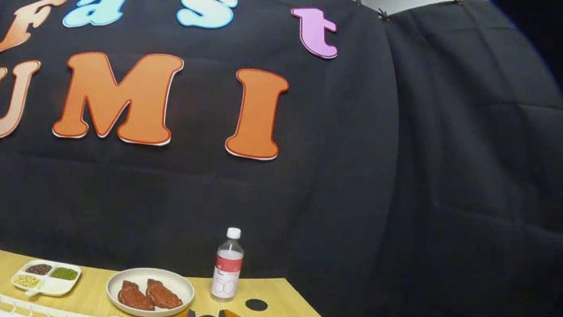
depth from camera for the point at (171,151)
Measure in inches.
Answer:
24.2in
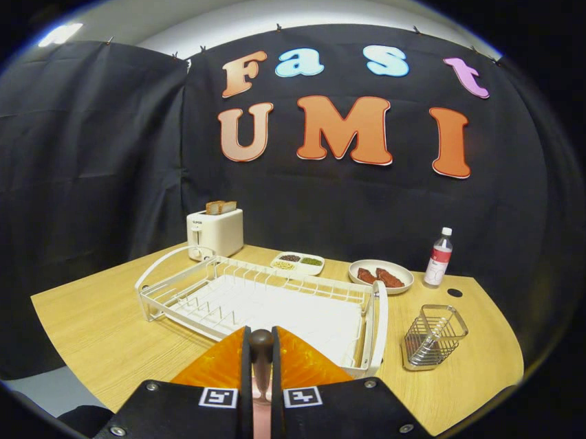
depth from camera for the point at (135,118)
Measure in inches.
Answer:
30.4in
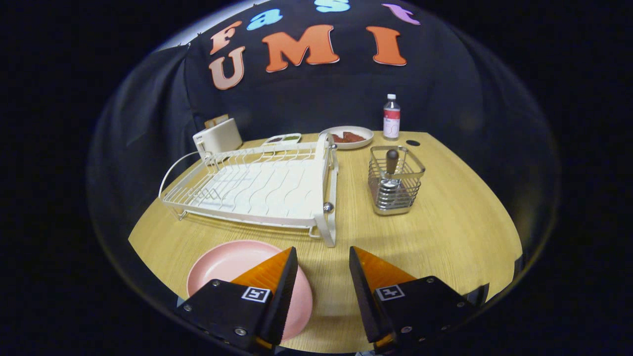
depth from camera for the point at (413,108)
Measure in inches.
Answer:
21.8in
